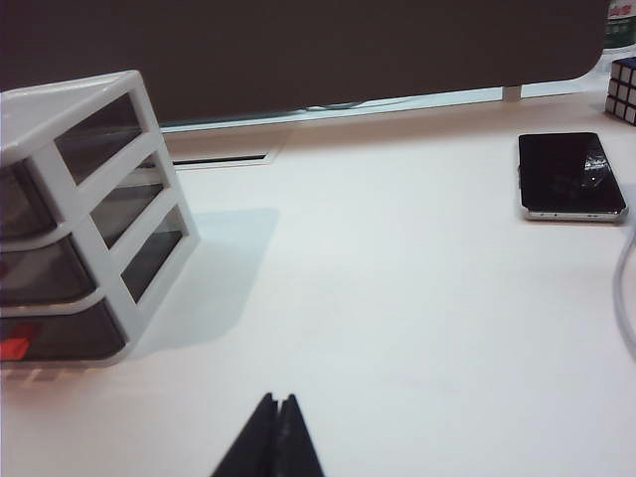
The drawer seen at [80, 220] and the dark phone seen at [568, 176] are 16 inches apart.
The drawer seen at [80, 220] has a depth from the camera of 11 inches.
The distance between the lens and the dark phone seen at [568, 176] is 16 inches.
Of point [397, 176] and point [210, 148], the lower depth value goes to point [397, 176].
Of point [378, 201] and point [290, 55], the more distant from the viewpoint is point [290, 55].
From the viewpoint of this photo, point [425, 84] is 24 inches away.
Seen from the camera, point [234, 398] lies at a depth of 11 inches.
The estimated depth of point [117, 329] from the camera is 12 inches.
